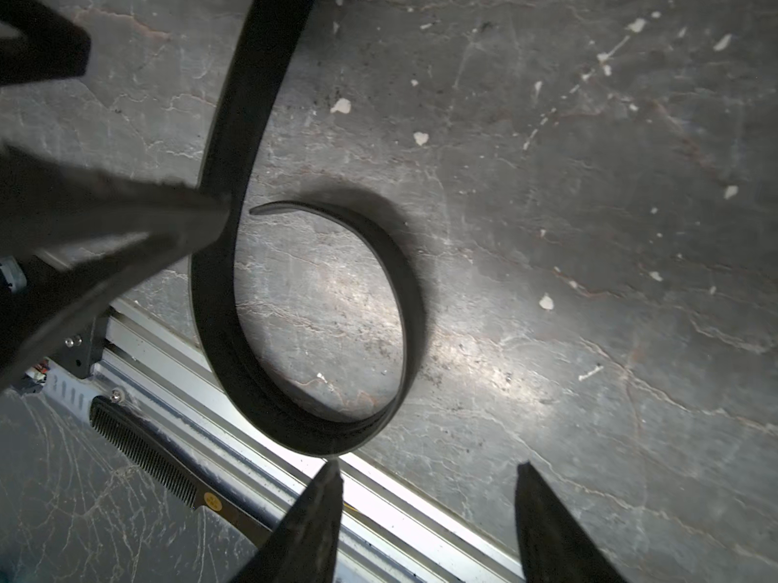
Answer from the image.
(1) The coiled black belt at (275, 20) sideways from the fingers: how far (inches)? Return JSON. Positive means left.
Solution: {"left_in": 3.5}
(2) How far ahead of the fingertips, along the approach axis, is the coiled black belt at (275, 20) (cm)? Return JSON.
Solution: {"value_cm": 15.9}
